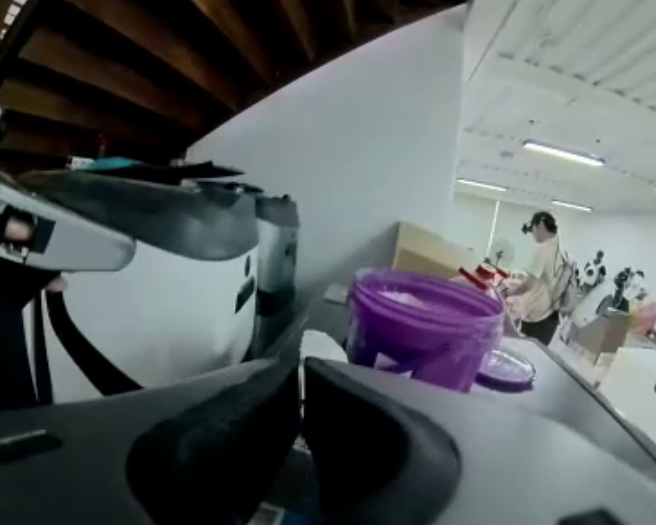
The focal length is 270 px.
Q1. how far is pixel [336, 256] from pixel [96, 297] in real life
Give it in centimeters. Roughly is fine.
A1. 133 centimeters

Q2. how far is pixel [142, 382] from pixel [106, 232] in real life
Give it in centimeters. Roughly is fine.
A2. 38 centimeters

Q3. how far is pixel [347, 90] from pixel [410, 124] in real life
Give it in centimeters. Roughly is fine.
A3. 42 centimeters

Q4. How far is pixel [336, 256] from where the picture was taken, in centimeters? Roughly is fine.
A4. 160 centimeters

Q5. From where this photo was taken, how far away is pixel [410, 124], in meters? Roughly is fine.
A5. 1.41 meters

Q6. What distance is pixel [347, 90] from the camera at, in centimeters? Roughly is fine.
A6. 138 centimeters

